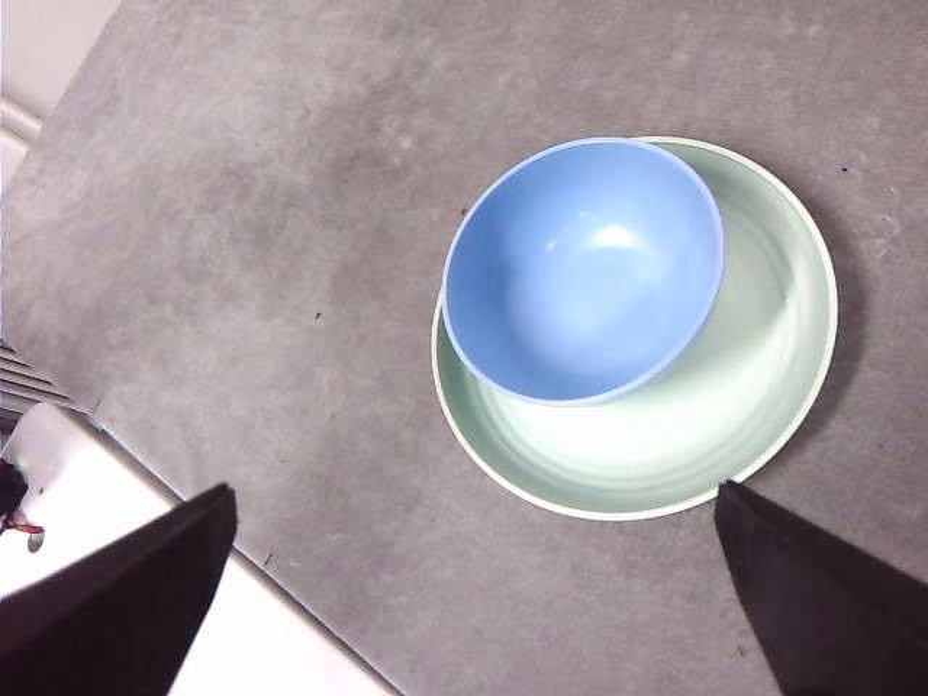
In the direction the gripper is pointing, how far off is the blue bowl @ (x=582, y=282)? Answer in a sentence. The approach depth from the fingertips to the blue bowl @ (x=582, y=282) is about 24.4 cm.
In the direction the gripper is pointing, how far off is the green plate @ (x=653, y=453)? Answer in a sentence. The approach depth from the fingertips to the green plate @ (x=653, y=453) is about 17.2 cm.
In which direction and by how much should the end effector translate sideways to align with the green plate @ (x=653, y=453)? Answer in a sentence. The lateral move that lines the hand up with the green plate @ (x=653, y=453) is 8.5 cm to the right.
left/right distance from the fingertips to the blue bowl @ (x=582, y=282)
Answer in a sentence. The lateral offset of the blue bowl @ (x=582, y=282) from the gripper fingertips is 5.8 cm to the right.
